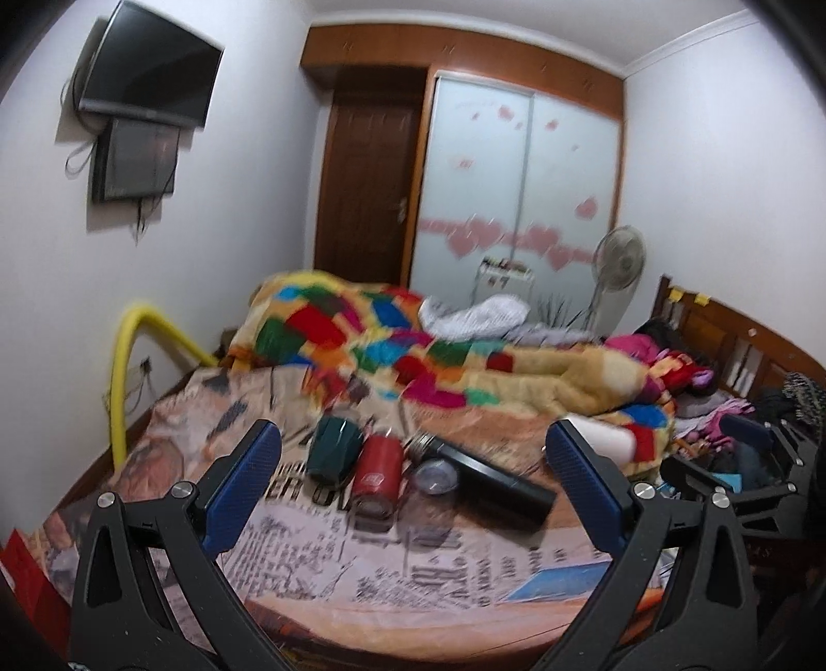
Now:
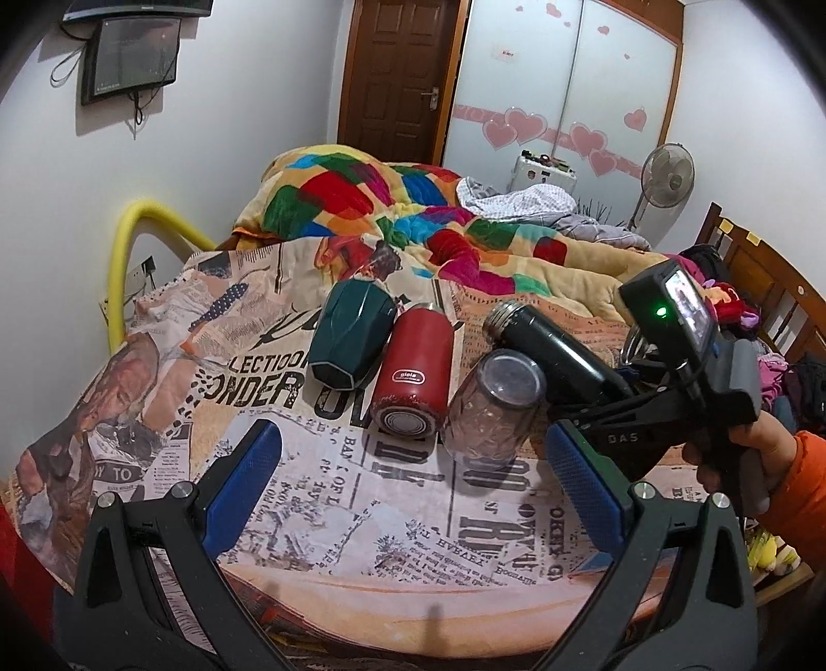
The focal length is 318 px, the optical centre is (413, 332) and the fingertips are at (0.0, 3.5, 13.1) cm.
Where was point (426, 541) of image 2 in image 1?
[390, 580]
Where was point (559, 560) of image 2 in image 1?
[487, 593]
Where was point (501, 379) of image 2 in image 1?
[428, 479]
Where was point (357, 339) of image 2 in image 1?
[338, 456]
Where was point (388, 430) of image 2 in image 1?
[362, 512]
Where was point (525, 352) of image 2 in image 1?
[446, 461]
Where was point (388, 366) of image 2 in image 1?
[360, 472]
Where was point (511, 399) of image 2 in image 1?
[435, 492]
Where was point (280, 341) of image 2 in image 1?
[282, 454]
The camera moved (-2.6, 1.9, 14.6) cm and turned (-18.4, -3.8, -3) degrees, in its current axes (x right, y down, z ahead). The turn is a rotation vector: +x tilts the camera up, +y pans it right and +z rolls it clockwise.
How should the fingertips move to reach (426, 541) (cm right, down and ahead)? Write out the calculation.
Match in image 1: (390, 580)
Lens distortion: too large to triangulate
Depth by eye ≈ 19.3 cm
Right of the camera ≈ 1.0 cm
Down from the camera ≈ 15.1 cm
From the fingertips = (right, down, depth) − fingertips = (1.0, 15.1, 19.3) − (0.0, 3.5, 13.1) = (1.0, 11.6, 6.2) cm
Is that point where the fingertips would close? no
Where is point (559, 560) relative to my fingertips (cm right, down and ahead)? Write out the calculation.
Match in image 1: (487, 593)
Lens distortion: too large to triangulate
Depth by eye ≈ 18.1 cm
Right of the camera ≈ 11.5 cm
Down from the camera ≈ 17.8 cm
From the fingertips = (right, down, depth) − fingertips = (11.5, 17.8, 18.1) − (0.0, 3.5, 13.1) = (11.5, 14.3, 5.0) cm
Is that point where the fingertips would close? no
